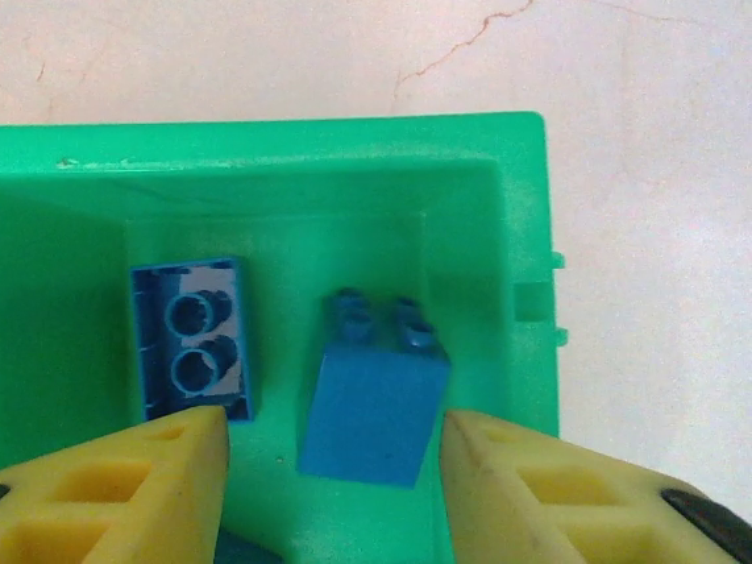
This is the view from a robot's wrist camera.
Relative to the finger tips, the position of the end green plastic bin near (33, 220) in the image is higher.
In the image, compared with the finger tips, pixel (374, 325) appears higher.
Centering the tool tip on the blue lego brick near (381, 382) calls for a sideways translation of 12mm right.
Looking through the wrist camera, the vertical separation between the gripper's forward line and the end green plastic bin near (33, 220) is 25mm up.
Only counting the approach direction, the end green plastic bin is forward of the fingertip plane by 38mm.
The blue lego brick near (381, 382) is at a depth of 129mm.
